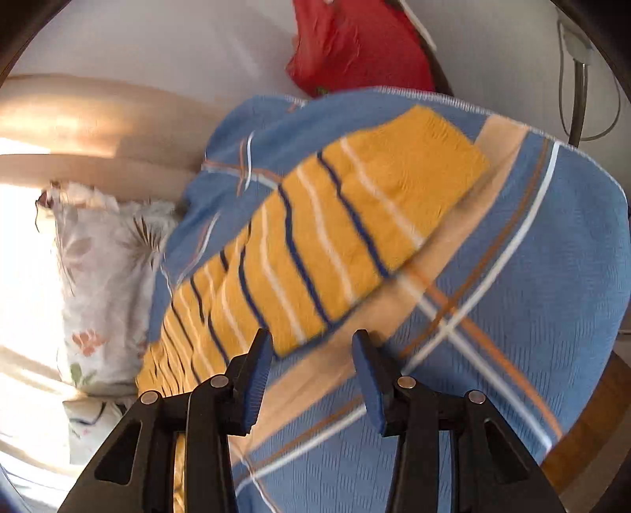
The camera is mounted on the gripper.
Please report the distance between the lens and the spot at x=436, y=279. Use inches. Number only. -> 4.1
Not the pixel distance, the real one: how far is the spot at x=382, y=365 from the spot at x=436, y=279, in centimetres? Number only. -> 5.0
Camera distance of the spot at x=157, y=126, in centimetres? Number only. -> 28.4
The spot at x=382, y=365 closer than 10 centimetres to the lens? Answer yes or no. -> yes
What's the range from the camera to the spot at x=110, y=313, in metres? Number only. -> 0.330
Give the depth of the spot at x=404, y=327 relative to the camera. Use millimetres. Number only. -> 111
